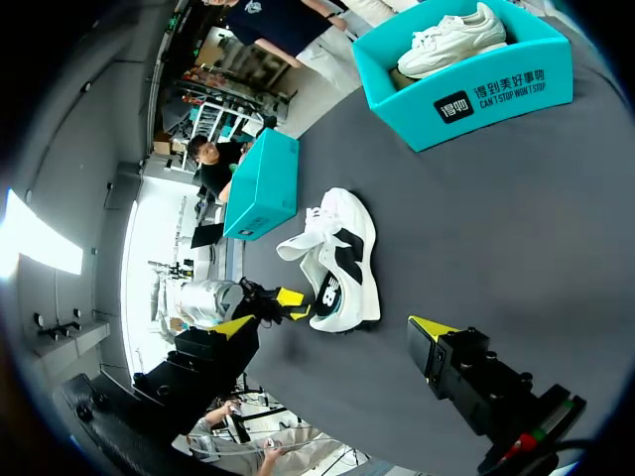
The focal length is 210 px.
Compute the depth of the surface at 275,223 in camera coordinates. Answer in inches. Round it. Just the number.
27
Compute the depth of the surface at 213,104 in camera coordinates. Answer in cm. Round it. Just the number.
224
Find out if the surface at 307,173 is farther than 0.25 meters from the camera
yes
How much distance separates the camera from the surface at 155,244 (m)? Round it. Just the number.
3.21
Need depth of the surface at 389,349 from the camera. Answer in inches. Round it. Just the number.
13
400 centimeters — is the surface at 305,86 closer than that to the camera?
yes
